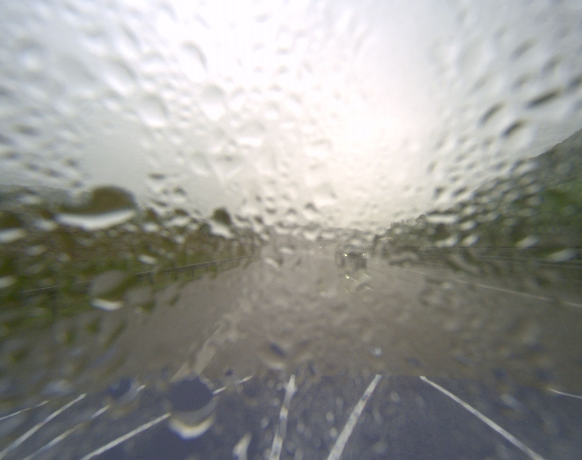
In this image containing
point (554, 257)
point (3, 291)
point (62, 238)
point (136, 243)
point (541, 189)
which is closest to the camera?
point (3, 291)

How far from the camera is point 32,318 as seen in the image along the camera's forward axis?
7475mm

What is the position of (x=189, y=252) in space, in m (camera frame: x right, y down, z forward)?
(-9.81, 2.26, 24.40)

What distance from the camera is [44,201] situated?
22.2 m

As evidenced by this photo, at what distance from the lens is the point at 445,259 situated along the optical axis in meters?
17.1

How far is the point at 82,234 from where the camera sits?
16.1m

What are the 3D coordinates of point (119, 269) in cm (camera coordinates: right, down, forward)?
(-929, 220, 1362)

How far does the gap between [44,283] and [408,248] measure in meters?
24.9

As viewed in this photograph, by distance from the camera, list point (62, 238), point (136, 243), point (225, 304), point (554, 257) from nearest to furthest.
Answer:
point (225, 304) < point (554, 257) < point (62, 238) < point (136, 243)

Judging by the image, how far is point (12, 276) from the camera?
909 centimetres

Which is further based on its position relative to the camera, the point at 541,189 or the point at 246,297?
the point at 541,189

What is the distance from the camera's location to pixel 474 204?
6030 cm

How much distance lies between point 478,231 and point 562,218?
1527 cm

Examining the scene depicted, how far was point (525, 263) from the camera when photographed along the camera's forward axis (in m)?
10.9

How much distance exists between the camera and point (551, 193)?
140ft

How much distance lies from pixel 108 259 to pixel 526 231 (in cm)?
5181

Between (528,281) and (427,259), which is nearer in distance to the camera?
(528,281)

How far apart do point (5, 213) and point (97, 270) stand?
6.30m

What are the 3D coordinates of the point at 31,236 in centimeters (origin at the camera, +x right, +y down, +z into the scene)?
(-1303, 36, 1282)

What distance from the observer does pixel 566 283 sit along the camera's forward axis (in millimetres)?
9090

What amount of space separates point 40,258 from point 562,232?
164 ft

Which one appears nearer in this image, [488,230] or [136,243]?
[136,243]

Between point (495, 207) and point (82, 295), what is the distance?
205 feet
